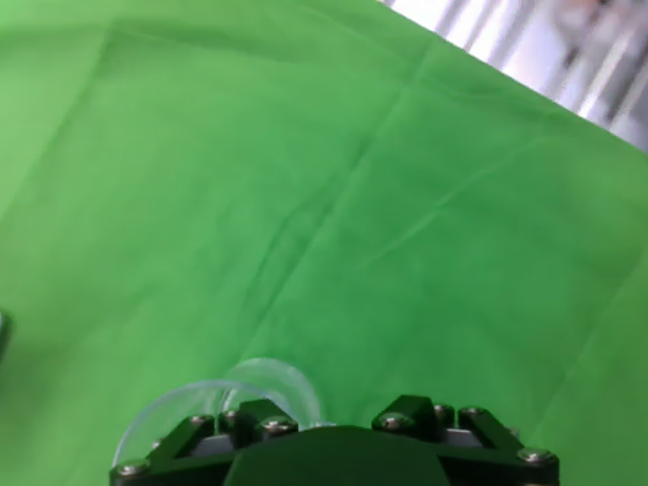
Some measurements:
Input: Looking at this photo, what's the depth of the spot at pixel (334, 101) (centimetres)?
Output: Maybe 39.2 cm.
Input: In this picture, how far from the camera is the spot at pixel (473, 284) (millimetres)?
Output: 385 mm or so.
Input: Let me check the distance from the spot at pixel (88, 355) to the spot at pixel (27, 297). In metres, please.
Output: Straight line: 0.054 m.
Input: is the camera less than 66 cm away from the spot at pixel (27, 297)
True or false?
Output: true
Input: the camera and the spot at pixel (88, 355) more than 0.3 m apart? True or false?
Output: true
